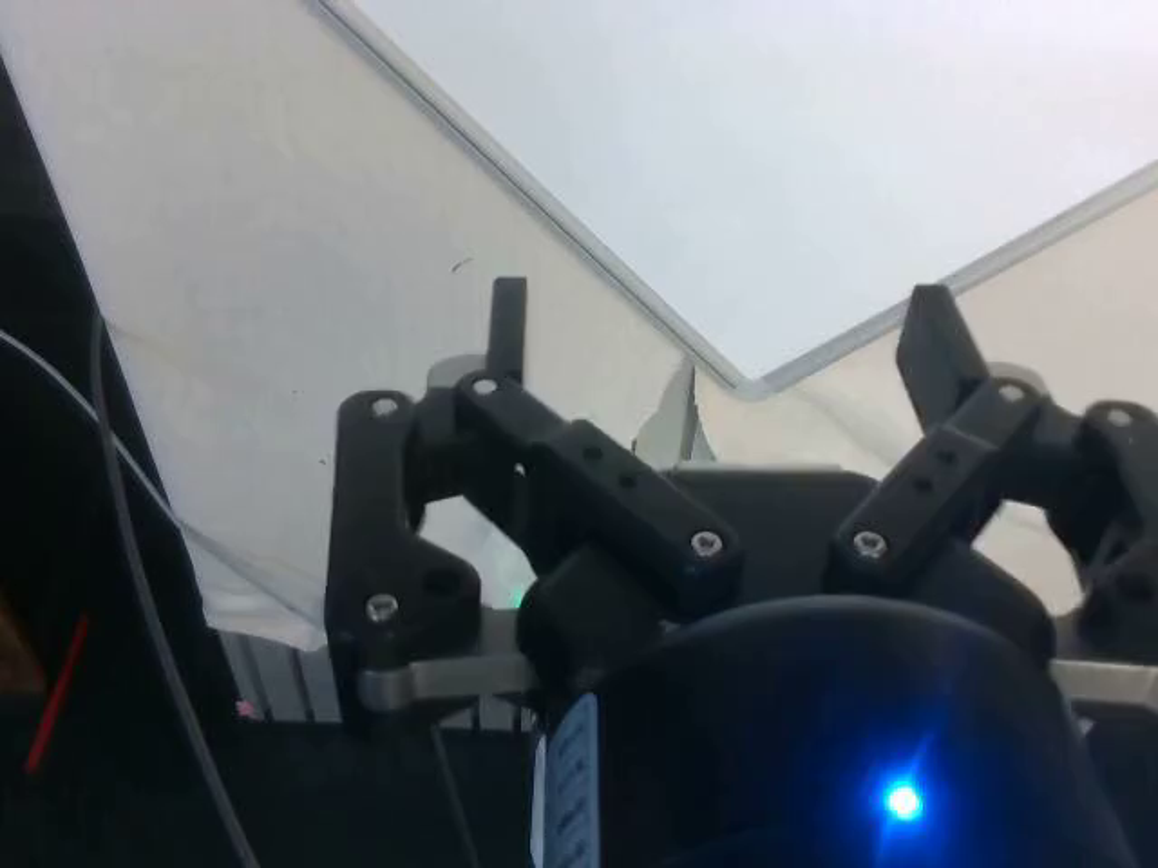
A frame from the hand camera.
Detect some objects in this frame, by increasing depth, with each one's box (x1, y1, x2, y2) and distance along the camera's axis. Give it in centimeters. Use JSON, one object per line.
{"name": "whiteboard", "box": [326, 0, 1158, 391], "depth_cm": 59.1}
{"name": "red stick", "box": [24, 613, 89, 776], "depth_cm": 107.7}

